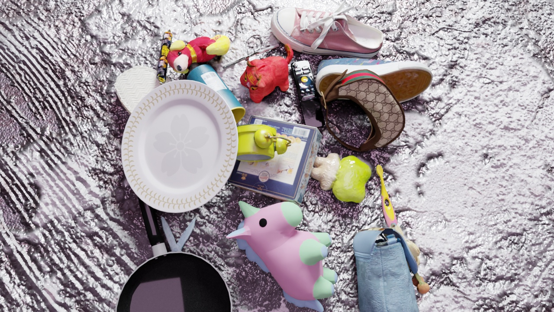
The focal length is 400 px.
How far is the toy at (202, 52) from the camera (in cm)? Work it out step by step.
Edge pixels: (168, 64), (226, 36)
Physical size parallel to the image plane ~ 13.1 cm
Size in the image = sqrt((226 - 168)**2 + (64 - 36)**2) = 64 px
Distance from the camera = focal length * physical size / size in the image = 400 * 13.1 / 64 = 81.9 cm
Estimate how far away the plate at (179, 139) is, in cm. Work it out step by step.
Edge pixels: (179, 80), (179, 212)
Physical size parallel to the image plane ~ 24.1 cm
Size in the image = 212 - 80 = 132 px
Distance from the camera = focal length * physical size / size in the image = 400 * 24.1 / 132 = 73.0 cm
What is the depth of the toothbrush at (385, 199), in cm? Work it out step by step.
Edge pixels: (376, 166), (392, 223)
Physical size parallel to the image plane ~ 11.6 cm
Size in the image = sqrt((392 - 376)**2 + (223 - 166)**2) = 59 px
Distance from the camera = focal length * physical size / size in the image = 400 * 11.6 / 59 = 78.6 cm
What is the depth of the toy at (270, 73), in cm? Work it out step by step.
Edge pixels: (240, 77), (293, 57)
Physical size parallel to the image plane ~ 11.3 cm
Size in the image = sqrt((293 - 240)**2 + (77 - 57)**2) = 57 px
Distance from the camera = focal length * physical size / size in the image = 400 * 11.3 / 57 = 79.3 cm
